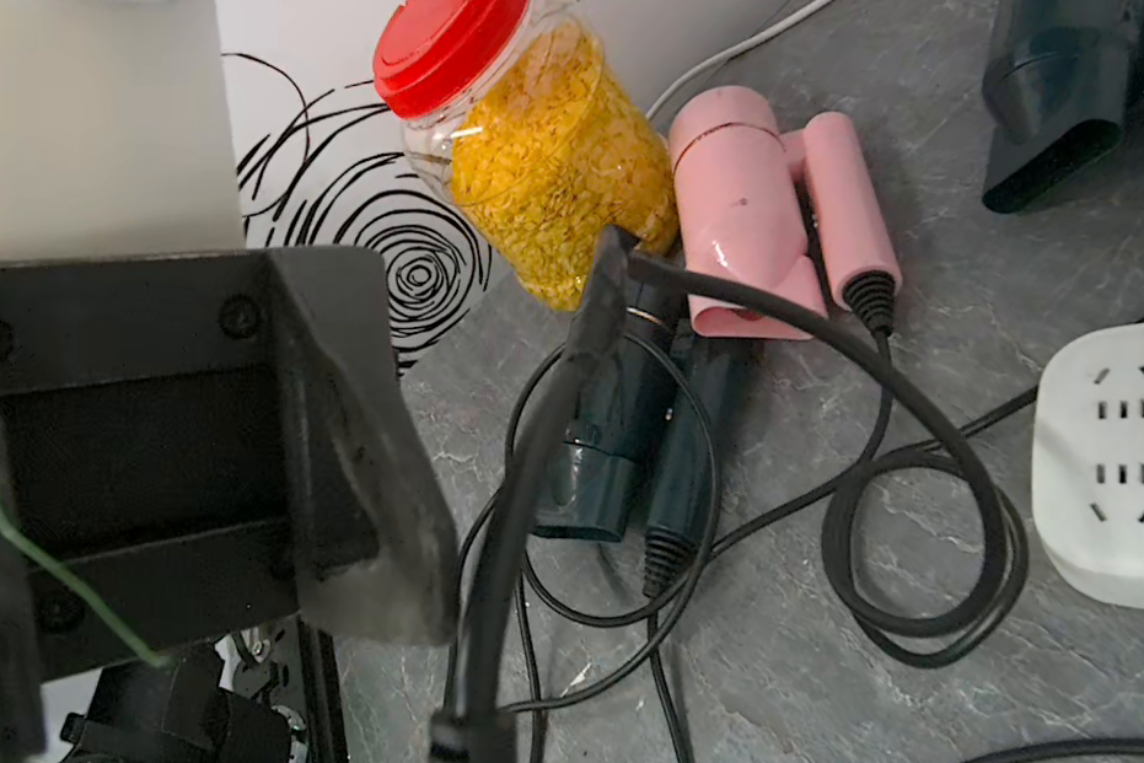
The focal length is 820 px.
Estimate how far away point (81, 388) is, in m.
0.143
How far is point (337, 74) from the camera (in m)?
0.632
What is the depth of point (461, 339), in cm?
66.5
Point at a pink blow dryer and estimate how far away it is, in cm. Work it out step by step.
Location: (737, 157)
Edges: (672, 158), (889, 234)
Apparent size = sqrt((889 - 672)^2 + (234 - 158)^2) = 230 px
Physical size: about 13.0 cm
Depth = focal length * physical size / apparent size = 820 * 13.0 / 230 = 46.3 cm
